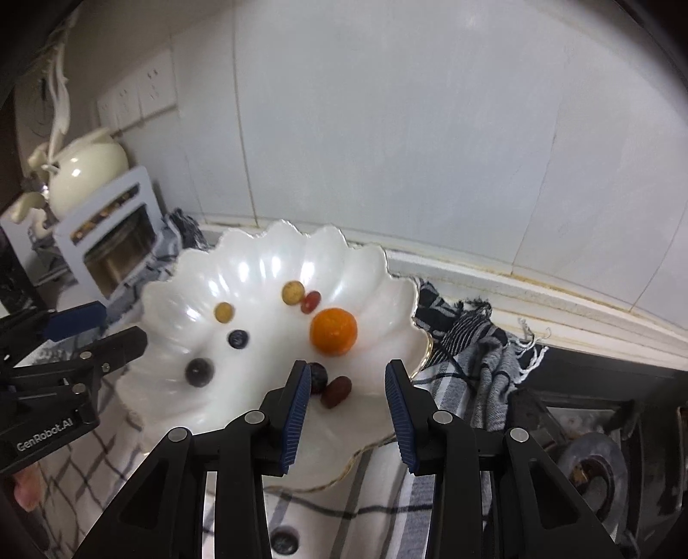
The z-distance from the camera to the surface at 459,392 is 221 millimetres.
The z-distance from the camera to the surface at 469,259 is 296 millimetres.
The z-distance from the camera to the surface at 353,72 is 185 millimetres.
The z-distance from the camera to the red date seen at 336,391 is 215 millimetres.
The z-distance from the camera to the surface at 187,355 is 240 millimetres.
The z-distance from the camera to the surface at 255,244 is 305 millimetres.
